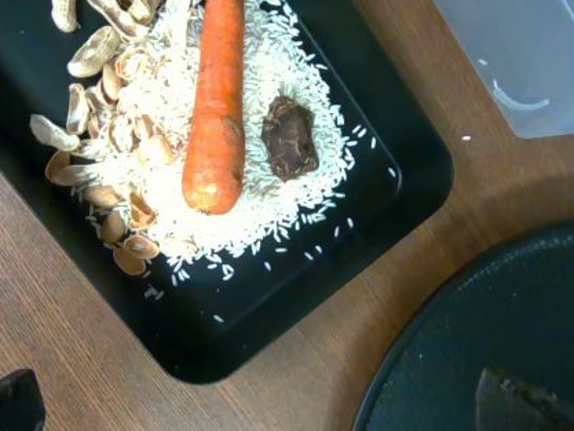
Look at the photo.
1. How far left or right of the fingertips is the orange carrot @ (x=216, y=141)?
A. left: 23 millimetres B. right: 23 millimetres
A. left: 23 millimetres
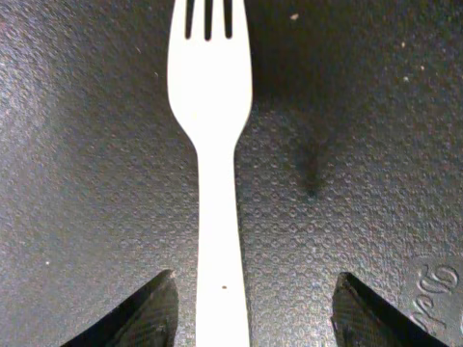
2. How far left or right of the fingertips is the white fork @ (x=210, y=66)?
left: 14 millimetres
